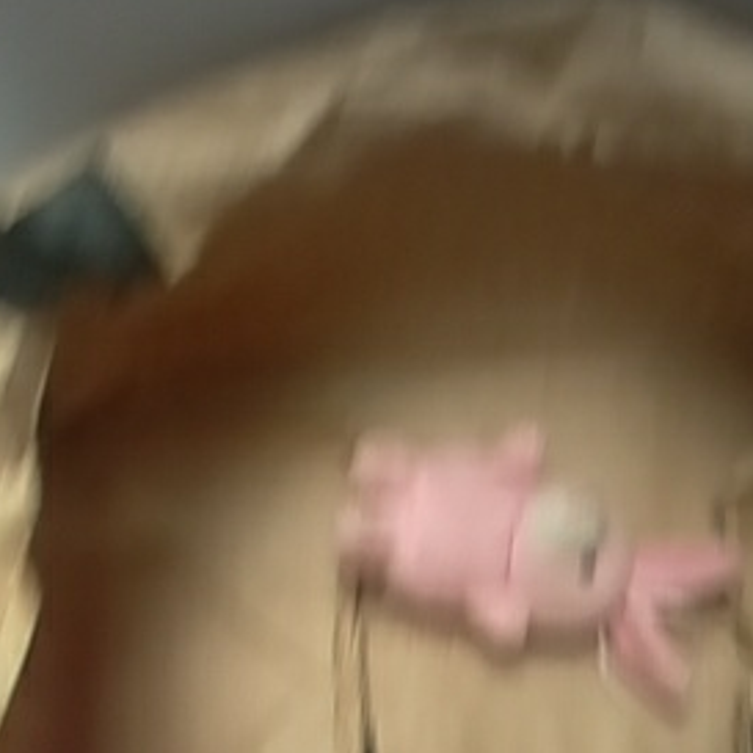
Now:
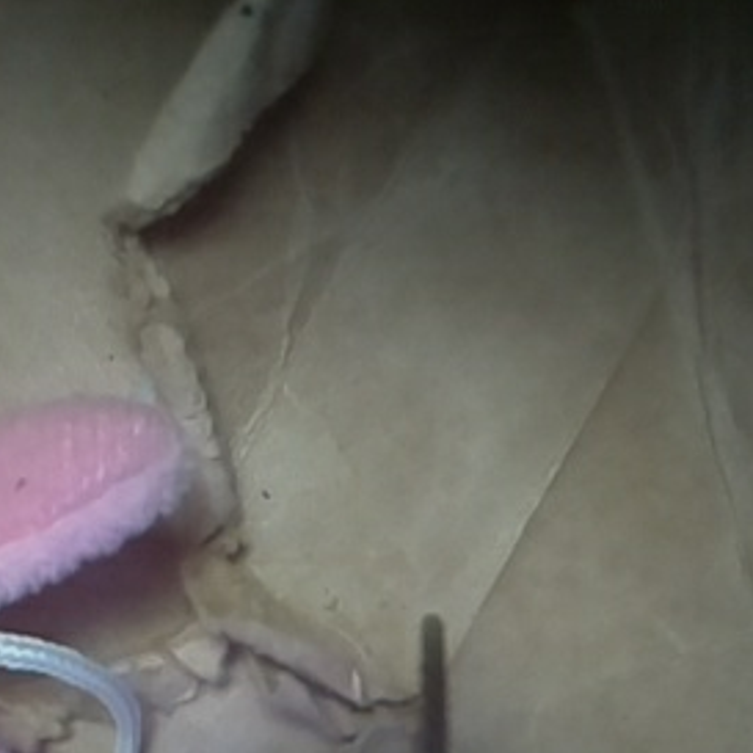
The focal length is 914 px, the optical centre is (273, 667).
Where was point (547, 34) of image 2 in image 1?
out of view
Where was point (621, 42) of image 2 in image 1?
out of view
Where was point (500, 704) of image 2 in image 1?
out of view
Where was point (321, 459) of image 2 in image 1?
out of view
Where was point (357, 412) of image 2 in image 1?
out of view
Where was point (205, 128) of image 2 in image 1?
out of view
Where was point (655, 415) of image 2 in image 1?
out of view
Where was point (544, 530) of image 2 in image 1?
out of view
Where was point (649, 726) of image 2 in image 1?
out of view
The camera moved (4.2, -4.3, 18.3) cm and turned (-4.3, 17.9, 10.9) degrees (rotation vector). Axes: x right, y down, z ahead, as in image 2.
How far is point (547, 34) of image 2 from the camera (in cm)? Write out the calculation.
Same point in image 1: out of view, so can't triangulate
Depth by eye ≈ 8.4 cm
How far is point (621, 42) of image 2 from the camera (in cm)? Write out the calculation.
Same point in image 1: out of view, so can't triangulate
Depth by eye ≈ 8.2 cm
